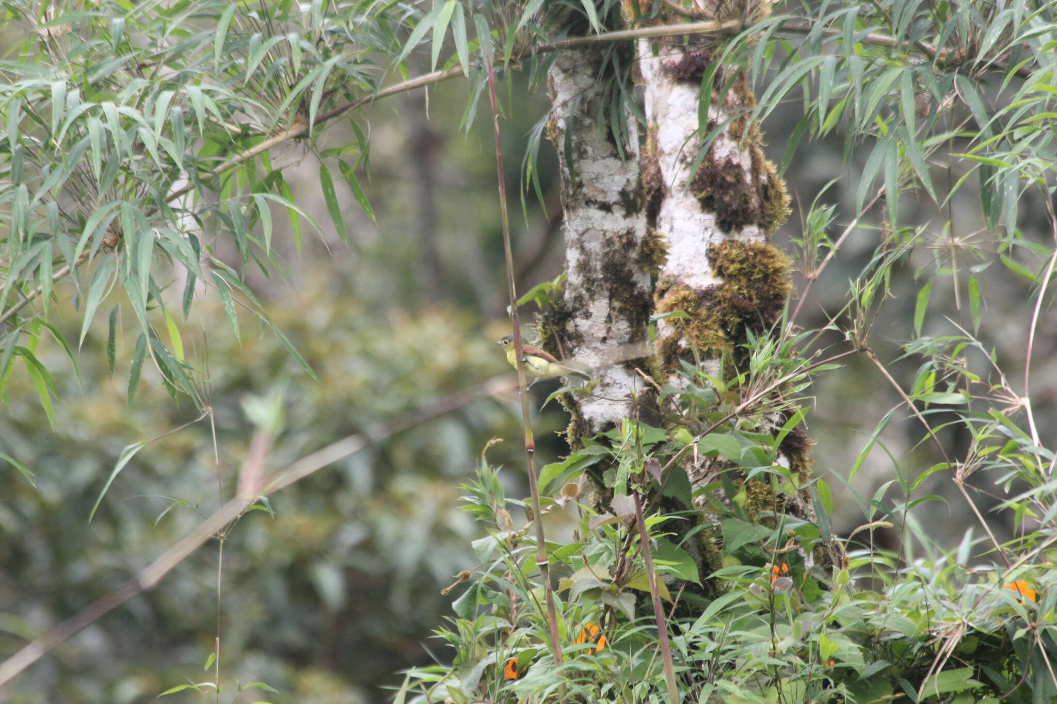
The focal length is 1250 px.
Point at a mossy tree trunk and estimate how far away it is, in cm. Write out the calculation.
Position in the image: (597, 242)
Edge pixels: (588, 49), (607, 428)
Span in the image = sqrt((607 - 588)**2 + (428 - 49)**2) = 379 px
Real span ~ 47.4 cm
Depth = focal length * real span / span in the image = 1250 * 47.4 / 379 = 156.3 cm
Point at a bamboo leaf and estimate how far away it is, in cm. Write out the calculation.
Position in the image: (97, 291)
Edge pixels: (77, 345), (111, 255)
Span in the image = sqrt((111 - 77)**2 + (345 - 255)**2) = 96 px
Real span ~ 10.3 cm
Depth = focal length * real span / span in the image = 1250 * 10.3 / 96 = 134.1 cm
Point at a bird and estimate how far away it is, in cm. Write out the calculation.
Position in the image: (538, 361)
Edge pixels: (496, 343), (589, 379)
Span in the image = sqrt((589 - 496)**2 + (379 - 343)**2) = 100 px
Real span ~ 11.3 cm
Depth = focal length * real span / span in the image = 1250 * 11.3 / 100 = 141.2 cm
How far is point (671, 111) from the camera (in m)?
1.628
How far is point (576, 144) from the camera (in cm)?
155.8
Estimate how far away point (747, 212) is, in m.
1.597
